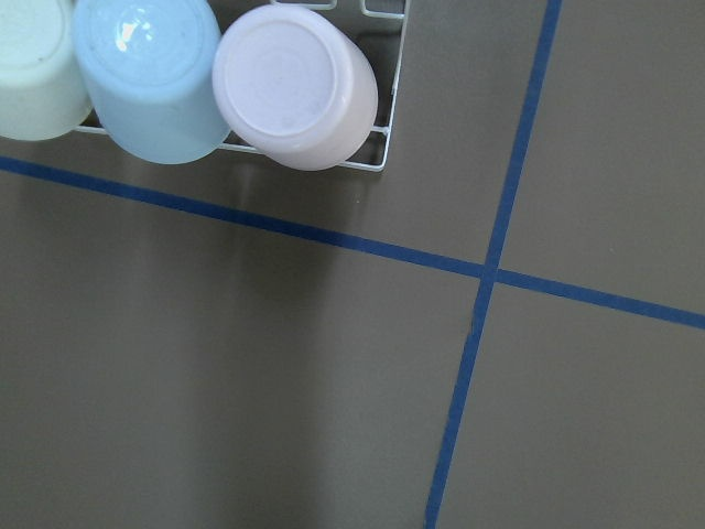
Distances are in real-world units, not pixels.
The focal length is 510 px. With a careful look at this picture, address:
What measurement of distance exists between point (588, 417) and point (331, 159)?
27.2 centimetres

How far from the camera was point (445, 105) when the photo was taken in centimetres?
36.0

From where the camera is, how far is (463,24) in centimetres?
35.8

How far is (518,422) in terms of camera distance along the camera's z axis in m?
0.365

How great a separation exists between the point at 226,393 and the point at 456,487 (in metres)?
0.179

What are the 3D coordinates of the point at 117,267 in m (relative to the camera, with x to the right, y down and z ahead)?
(-0.171, 0.003, 0.368)

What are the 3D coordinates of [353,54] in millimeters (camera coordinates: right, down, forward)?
(0, -85, 209)

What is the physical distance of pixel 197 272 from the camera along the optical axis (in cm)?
36.7

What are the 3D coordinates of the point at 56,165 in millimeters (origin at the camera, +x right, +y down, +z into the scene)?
(-214, -70, 367)

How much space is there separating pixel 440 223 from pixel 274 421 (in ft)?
0.610

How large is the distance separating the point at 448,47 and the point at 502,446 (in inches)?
11.27

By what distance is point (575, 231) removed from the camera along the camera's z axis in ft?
1.183

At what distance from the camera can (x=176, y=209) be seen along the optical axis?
0.366m

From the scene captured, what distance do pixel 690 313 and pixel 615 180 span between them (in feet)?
0.357

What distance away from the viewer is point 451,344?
0.365 metres

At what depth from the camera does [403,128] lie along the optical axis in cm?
36.1

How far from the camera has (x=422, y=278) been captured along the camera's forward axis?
1.194 ft

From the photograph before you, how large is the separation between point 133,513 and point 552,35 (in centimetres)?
45.6
